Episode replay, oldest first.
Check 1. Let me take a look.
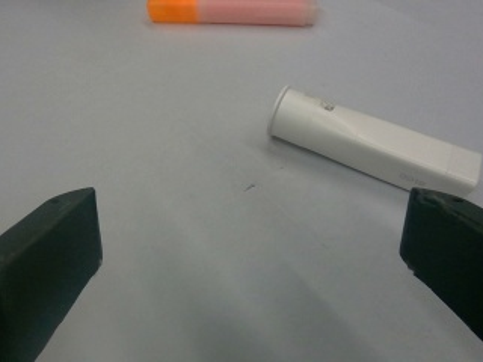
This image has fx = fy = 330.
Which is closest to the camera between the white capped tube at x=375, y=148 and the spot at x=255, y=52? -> Looking at the white capped tube at x=375, y=148 and the spot at x=255, y=52, what sits nearer the lens is the white capped tube at x=375, y=148.
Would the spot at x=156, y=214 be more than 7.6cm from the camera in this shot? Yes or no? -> Yes.
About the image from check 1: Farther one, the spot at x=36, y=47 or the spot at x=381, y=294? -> Seen from the camera, of the spot at x=36, y=47 and the spot at x=381, y=294 the further one is the spot at x=36, y=47.
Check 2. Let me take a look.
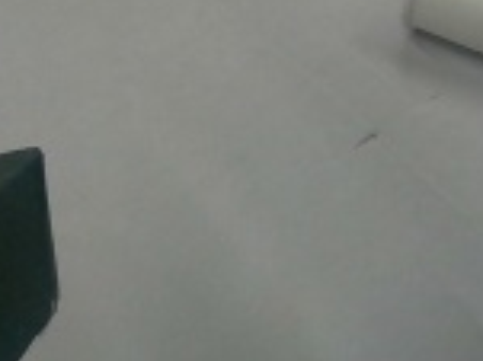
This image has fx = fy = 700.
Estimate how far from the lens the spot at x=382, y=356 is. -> Seen from the camera, the spot at x=382, y=356 lies at a depth of 13.0cm.
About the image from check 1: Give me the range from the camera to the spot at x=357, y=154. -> The distance between the camera and the spot at x=357, y=154 comes out to 14.9cm.
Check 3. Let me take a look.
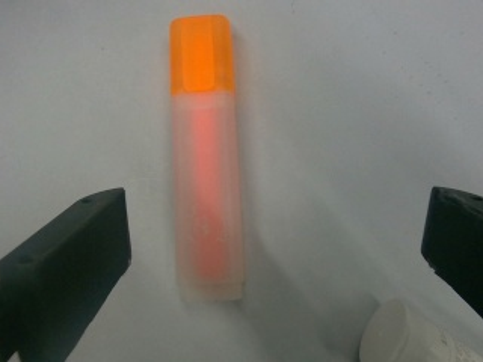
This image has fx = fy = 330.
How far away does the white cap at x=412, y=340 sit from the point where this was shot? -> The distance from the camera to the white cap at x=412, y=340 is 10.1cm.
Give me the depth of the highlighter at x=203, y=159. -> The depth of the highlighter at x=203, y=159 is 12.8cm.
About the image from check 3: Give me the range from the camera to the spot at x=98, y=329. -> In camera coordinates, the spot at x=98, y=329 has a depth of 13.2cm.
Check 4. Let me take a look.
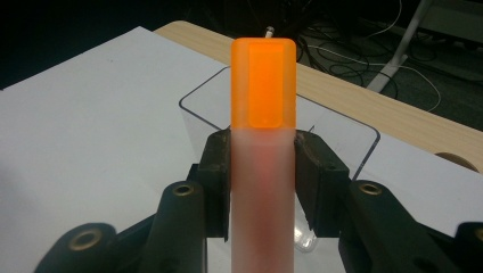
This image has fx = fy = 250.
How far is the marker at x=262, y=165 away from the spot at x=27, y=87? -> Measured in 3D, the distance from the marker at x=262, y=165 to the spot at x=27, y=87 is 42.9cm.
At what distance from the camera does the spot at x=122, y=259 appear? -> Measured from the camera, the spot at x=122, y=259 is 6.0cm away.
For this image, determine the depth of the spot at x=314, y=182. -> The spot at x=314, y=182 is at a depth of 7.5cm.
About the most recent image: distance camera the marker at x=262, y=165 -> The depth of the marker at x=262, y=165 is 8.5cm.
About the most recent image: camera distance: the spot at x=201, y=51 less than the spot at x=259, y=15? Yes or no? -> Yes.
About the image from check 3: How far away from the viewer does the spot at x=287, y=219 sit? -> The range from the camera to the spot at x=287, y=219 is 13.4cm.
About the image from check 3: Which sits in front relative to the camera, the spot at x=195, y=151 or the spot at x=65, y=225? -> Comparing how far the spot at x=195, y=151 and the spot at x=65, y=225 are from the camera, the nearer is the spot at x=65, y=225.
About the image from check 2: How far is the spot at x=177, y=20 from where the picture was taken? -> The range from the camera to the spot at x=177, y=20 is 17.7cm.
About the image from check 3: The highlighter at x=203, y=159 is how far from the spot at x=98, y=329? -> Straight-line distance, the spot at x=98, y=329 to the highlighter at x=203, y=159: 8.1cm.
